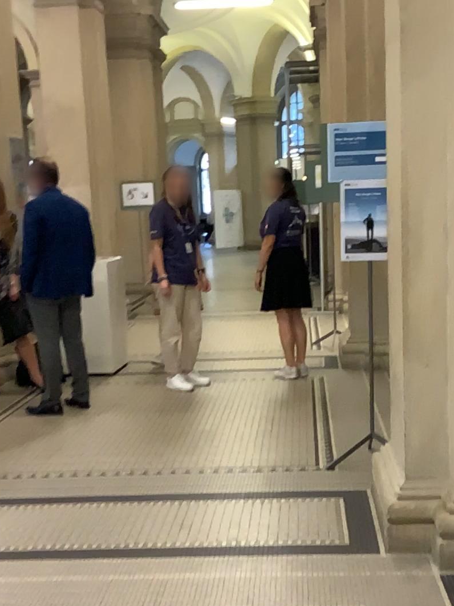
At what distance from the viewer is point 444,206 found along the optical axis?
137 inches

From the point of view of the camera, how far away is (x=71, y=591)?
11.1 ft

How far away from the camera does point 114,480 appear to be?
15.3 feet

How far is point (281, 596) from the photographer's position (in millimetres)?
3288

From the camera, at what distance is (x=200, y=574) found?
353 cm

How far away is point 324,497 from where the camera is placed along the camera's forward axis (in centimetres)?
419

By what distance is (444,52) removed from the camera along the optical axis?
3367mm

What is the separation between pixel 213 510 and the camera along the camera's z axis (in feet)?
13.6

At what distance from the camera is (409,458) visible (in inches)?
148
